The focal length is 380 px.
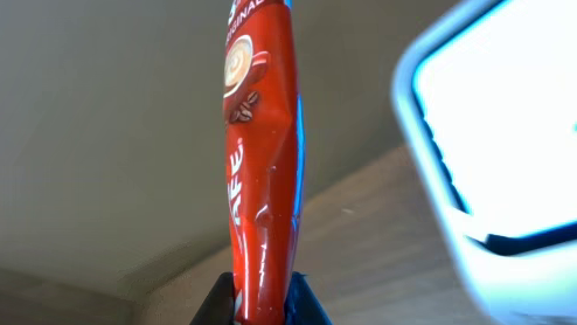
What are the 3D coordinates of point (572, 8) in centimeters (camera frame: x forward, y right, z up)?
(12.4, 9.0, 4.9)

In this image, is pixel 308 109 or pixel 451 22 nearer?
pixel 451 22

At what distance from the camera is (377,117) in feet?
0.91

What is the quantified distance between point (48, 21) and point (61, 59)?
3.1 cm

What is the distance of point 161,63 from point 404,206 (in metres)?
0.19

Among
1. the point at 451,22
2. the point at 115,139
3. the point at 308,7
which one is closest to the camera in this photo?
the point at 451,22

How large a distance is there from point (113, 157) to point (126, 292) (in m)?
0.46

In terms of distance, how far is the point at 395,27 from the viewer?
0.705ft

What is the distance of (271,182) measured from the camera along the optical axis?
81 millimetres

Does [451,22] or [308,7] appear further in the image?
[308,7]

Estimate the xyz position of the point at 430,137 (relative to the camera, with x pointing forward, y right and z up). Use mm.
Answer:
(159, 58, 10)

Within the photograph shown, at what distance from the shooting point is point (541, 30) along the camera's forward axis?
0.13 metres

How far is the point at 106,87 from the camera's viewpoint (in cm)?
26.8

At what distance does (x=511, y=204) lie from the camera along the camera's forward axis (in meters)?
0.13

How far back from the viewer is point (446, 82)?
0.16 meters

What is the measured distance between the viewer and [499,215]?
5.33 inches

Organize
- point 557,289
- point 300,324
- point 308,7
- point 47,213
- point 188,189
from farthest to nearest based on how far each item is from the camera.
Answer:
point 47,213 → point 188,189 → point 308,7 → point 557,289 → point 300,324

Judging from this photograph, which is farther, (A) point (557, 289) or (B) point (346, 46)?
(B) point (346, 46)

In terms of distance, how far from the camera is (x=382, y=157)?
0.31m

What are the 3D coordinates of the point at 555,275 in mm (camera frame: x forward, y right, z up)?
(121, 81, -34)

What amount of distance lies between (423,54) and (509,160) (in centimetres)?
6.2

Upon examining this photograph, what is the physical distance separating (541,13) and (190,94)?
0.683 feet

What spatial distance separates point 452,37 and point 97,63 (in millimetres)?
220
